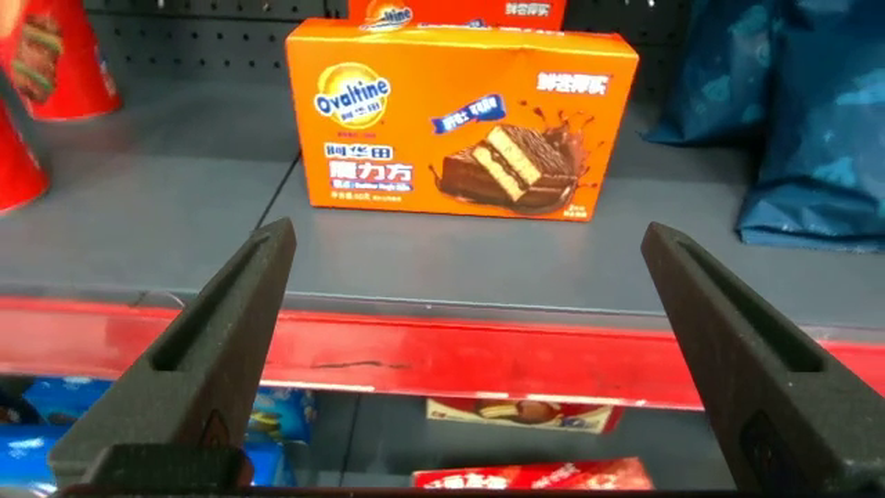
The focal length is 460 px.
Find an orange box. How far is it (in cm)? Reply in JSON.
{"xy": [459, 118], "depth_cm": 23.3}
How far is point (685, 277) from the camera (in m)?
0.10
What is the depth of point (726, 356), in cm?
8.8
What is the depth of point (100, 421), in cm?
6.5
